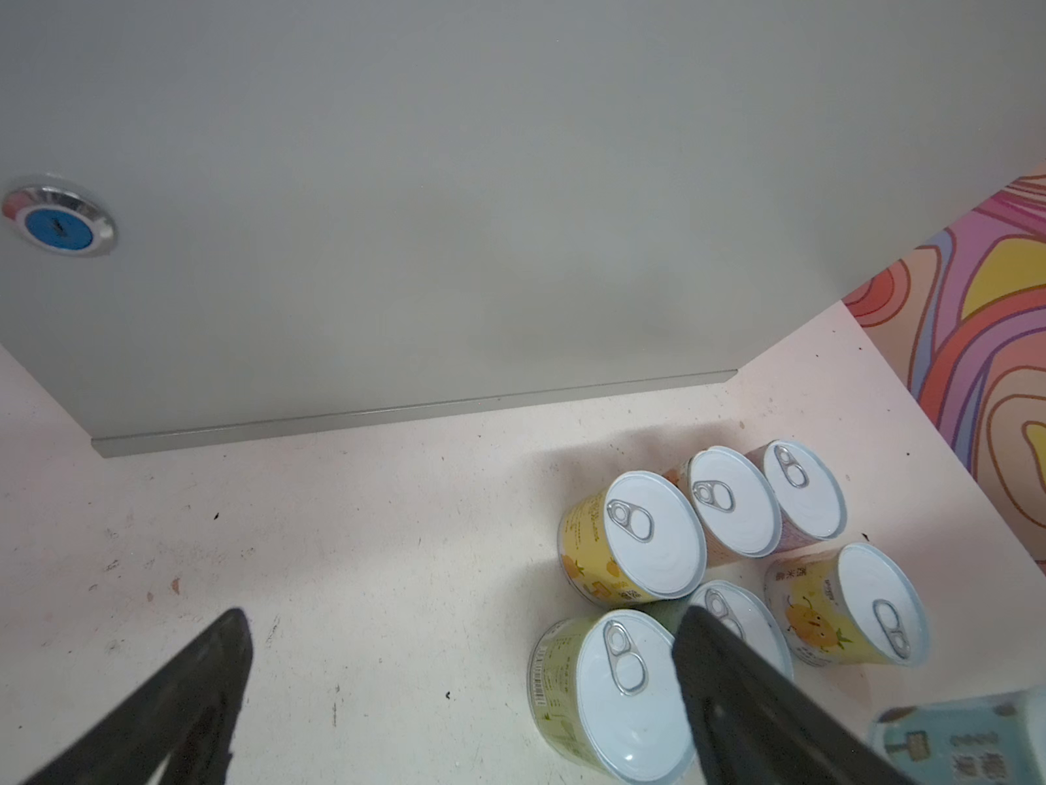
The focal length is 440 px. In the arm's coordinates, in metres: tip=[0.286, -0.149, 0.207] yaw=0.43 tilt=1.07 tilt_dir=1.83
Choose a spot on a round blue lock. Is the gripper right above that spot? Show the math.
Round blue lock: at (56, 227)
Where the gripper would land: (354, 673)
Gap right in the image ~ -0.124 m
Gap up in the image ~ 0.105 m
Image right, in the arm's axes = (cos(yaw), sin(yaw)) = (cos(0.43), sin(0.43)) = (0.909, 0.417)
Image up, in the arm's axes = (-sin(yaw), cos(yaw)) = (-0.417, 0.909)
Move = gap right * image right + gap up * image up = -0.124 * (0.909, 0.417) + 0.105 * (-0.417, 0.909) = (-0.157, 0.044) m
Target = tip + move = (0.286, -0.149) + (-0.157, 0.044) = (0.129, -0.105) m
Length of the move = sqrt((-0.157)**2 + 0.044**2) = 0.163 m
Lined up (within 0.02 m)? 0.163 >= 0.02, so no
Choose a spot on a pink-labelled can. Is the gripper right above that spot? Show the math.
Pink-labelled can: at (801, 481)
Where the gripper would land: (354, 673)
Gap right in the image ~ 0.323 m
Gap up in the image ~ 0.119 m
Image right, in the arm's axes = (cos(yaw), sin(yaw)) = (cos(0.43), sin(0.43)) = (0.909, 0.417)
Image up, in the arm's axes = (-sin(yaw), cos(yaw)) = (-0.417, 0.909)
Move = gap right * image right + gap up * image up = 0.323 * (0.909, 0.417) + 0.119 * (-0.417, 0.909) = (0.244, 0.243) m
Target = tip + move = (0.286, -0.149) + (0.244, 0.243) = (0.530, 0.094) m
Length of the move = sqrt(0.244**2 + 0.243**2) = 0.344 m
Lined up (within 0.02 m)? 0.344 >= 0.02, so no
